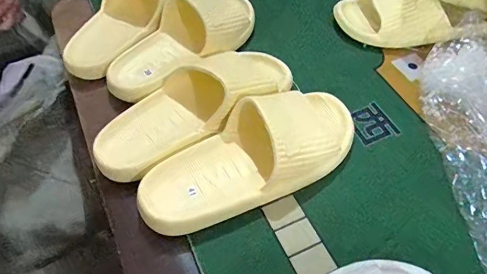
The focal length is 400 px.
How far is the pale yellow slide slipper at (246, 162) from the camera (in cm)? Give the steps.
Edges: (137, 200), (349, 111)
True span across the line of sight ≈ 25.1 cm
Apparent span = √((349 − 137)² + (200 − 111)²) = 230 px
Depth = focal length × true span ÷ apparent span = 400 × 25.1 ÷ 230 = 43.7 cm
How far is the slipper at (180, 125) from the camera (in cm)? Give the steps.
Edges: (95, 163), (274, 56)
True span across the line of sight ≈ 24.6 cm
Apparent span = √((274 − 95)² + (163 − 56)²) = 209 px
Depth = focal length × true span ÷ apparent span = 400 × 24.6 ÷ 209 = 47.1 cm
